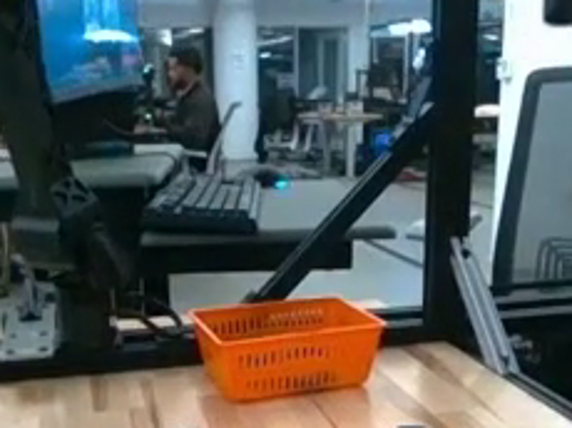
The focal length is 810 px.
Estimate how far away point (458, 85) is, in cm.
74.5
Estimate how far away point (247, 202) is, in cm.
118.4
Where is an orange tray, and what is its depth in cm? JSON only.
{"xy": [287, 347], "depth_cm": 66.5}
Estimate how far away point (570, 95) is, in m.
1.67
